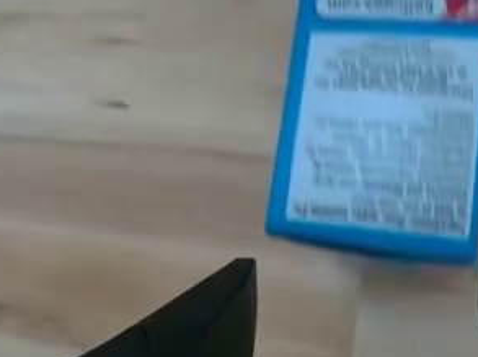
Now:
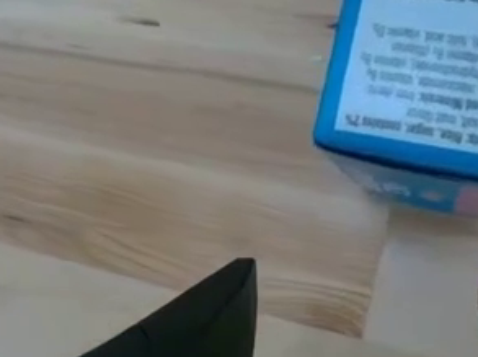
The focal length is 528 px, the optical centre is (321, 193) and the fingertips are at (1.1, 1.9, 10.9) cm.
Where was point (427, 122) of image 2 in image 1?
[371, 209]
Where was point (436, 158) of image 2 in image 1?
[383, 241]
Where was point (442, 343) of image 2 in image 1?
out of view
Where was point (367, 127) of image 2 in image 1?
[316, 217]
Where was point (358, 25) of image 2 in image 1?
[299, 121]
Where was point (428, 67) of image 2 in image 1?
[368, 156]
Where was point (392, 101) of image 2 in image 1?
[337, 190]
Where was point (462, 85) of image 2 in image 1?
[401, 171]
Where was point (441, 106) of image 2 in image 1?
[383, 192]
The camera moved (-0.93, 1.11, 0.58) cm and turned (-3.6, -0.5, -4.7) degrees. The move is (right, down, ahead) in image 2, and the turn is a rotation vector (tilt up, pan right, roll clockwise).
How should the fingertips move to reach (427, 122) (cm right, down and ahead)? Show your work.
Match in image 1: (371, 209)
Lens distortion: small
Without the rotation = (371, 209) rotated by (3.6, 0.5, 4.7) degrees = (376, 180)
Shift in y = 180 - 122 = 58 px
Pixels from centre = 180 - 193 = -13 px
Depth = (focal length * move down - pixels from centre * move ahead) / shift = (528 * 1.11 - (-13) * 0.58) / 58 = (586.08 - (-7.54)) / 58 = 593.62 / 58 = 10.2 cm
Right of the camera = (x - centre x) * depth / focal length = (427 - 321) * 10.2 / 528 = 2.0 cm
Down from the camera = (y - centre y) * depth / focal length = (122 - 193) * 10.2 / 528 = -1.4 cm
Offset = (right, down, depth) - fingertips = (2.0, -1.4, 10.2) - (1.1, 1.9, 10.9) = (0.9, -3.3, -0.7) cm
Between the fingers? no
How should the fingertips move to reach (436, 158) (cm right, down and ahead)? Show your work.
Match in image 1: (383, 241)
Lens distortion: small
Without the rotation = (383, 241) rotated by (3.6, 0.5, 4.7) degrees = (385, 213)
Shift in y = 213 - 158 = 55 px
Pixels from centre = 213 - 193 = 20 px
Depth = (focal length * move down - pixels from centre * move ahead) / shift = (528 * 1.11 - 20 * 0.58) / 55 = (586.08 - 11.6) / 55 = 574.48 / 55 = 10.4 cm
Right of the camera = (x - centre x) * depth / focal length = (436 - 321) * 10.4 / 528 = 2.3 cm
Down from the camera = (y - centre y) * depth / focal length = (158 - 193) * 10.4 / 528 = -0.7 cm
Offset = (right, down, depth) - fingertips = (2.3, -0.7, 10.4) - (1.1, 1.9, 10.9) = (1.2, -2.6, -0.5) cm
Between the fingers? no
